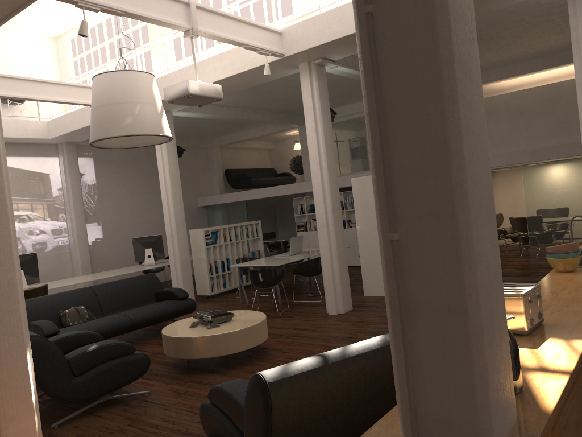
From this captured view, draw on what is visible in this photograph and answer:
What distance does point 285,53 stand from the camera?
30.5 feet

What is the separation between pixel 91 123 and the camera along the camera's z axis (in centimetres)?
835

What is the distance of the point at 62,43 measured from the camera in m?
15.9

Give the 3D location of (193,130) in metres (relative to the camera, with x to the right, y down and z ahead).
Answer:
(-3.49, -3.16, 18.02)

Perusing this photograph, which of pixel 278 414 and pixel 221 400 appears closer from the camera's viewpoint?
pixel 278 414

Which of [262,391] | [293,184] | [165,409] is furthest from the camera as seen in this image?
[293,184]

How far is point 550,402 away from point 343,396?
5.19 ft

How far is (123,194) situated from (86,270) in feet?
9.91

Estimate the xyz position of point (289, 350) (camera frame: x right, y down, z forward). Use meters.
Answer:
(-0.02, 2.06, 7.88)

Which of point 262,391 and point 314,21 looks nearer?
point 262,391

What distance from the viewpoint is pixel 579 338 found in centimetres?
328

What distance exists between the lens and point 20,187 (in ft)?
48.8

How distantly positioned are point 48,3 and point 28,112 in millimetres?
3488

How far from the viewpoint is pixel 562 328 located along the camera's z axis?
3539 millimetres

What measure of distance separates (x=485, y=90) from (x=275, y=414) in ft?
52.9

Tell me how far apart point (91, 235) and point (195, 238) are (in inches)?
193

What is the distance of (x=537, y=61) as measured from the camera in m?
13.1

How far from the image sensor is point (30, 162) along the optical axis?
15.1 meters

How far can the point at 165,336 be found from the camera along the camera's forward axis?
7423 millimetres

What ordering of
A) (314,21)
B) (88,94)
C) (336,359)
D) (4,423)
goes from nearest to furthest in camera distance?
(336,359)
(4,423)
(314,21)
(88,94)

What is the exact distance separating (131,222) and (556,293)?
15.4m

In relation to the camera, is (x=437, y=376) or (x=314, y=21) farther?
(x=314, y=21)

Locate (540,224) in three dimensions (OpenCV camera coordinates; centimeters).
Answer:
(643, 15, 1301)
